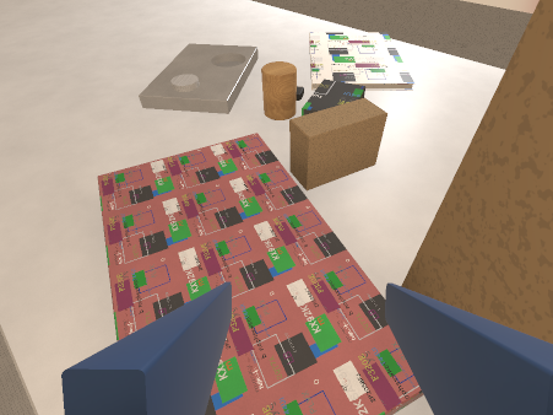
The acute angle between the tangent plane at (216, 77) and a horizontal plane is 0°.
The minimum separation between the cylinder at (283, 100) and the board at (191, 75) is 0.043 meters.
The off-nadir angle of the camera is 44°.
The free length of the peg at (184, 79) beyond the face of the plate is 0.008 meters.
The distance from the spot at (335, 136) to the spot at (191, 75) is 0.250 meters.
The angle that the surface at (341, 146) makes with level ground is 90°.
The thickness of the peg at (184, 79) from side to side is 0.034 meters.
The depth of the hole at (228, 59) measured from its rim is 0.012 meters.
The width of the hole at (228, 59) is 0.052 meters.
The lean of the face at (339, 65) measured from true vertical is 90°.
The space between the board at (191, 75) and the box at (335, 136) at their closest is 0.137 meters.
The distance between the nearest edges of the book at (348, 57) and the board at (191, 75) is 0.084 meters.
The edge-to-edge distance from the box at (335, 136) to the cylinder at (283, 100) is 0.088 meters.
